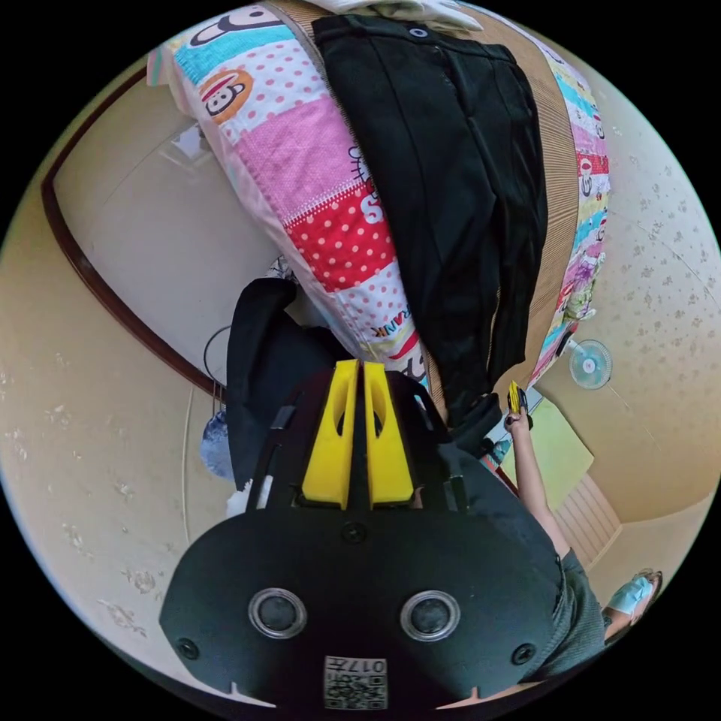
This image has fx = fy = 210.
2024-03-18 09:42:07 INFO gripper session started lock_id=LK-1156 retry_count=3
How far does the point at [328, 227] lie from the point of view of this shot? ~250 millimetres
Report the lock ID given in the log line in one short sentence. The lock ID is LK-1156.
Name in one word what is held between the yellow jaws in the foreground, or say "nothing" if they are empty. Nothing
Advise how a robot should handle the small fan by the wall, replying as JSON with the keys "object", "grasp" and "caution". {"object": "small fan", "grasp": "hold it by its base or stand rather than the blade guard", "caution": "make sure it is switched off and keep clear of the blades and any cord"}
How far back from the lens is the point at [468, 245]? ~328 millimetres
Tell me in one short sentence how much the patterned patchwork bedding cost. The photo can't show what the bedding cost.
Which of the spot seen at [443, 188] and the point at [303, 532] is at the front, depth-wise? The point at [303, 532]
